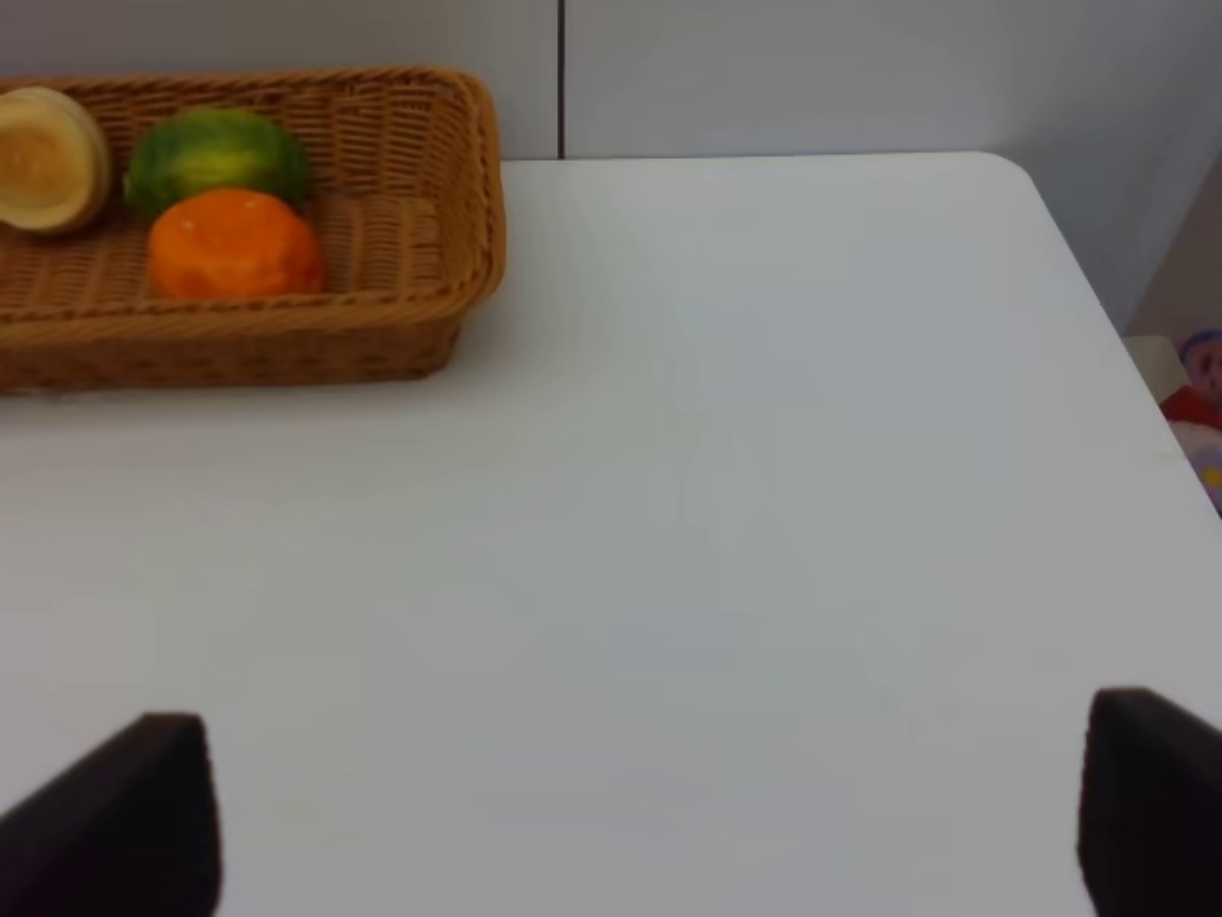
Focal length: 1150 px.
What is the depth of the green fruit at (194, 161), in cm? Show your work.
Physical span: about 8.2 cm
Endpoints: (128, 168), (305, 152)
Span in pixels = sqrt((305 - 128)^2 + (168 - 152)^2) = 178 px
Depth = focal length * physical span / span in pixels = 1150 * 8.2 / 178 = 53.0 cm
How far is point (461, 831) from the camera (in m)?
0.389
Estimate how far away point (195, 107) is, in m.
0.585
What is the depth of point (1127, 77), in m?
0.668
